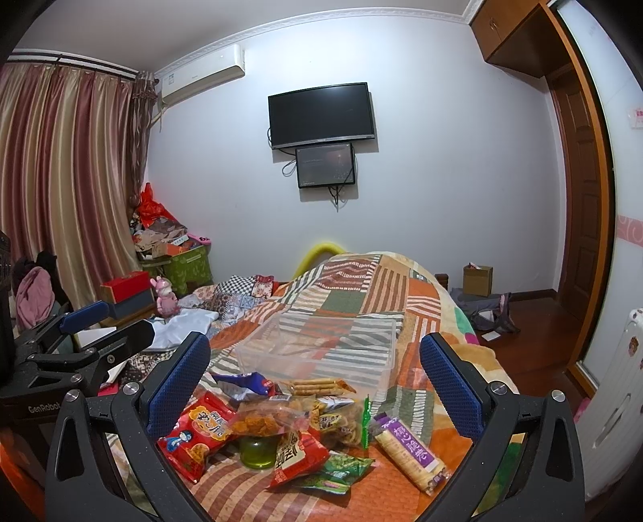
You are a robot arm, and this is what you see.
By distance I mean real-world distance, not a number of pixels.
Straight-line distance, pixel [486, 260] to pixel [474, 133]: 0.98 metres.
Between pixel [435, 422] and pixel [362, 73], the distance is 1.99 metres.
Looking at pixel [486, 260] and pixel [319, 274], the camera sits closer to pixel [319, 274].
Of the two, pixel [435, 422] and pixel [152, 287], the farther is pixel [152, 287].
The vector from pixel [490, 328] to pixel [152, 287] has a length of 2.08 metres.
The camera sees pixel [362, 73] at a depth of 1.39 metres.
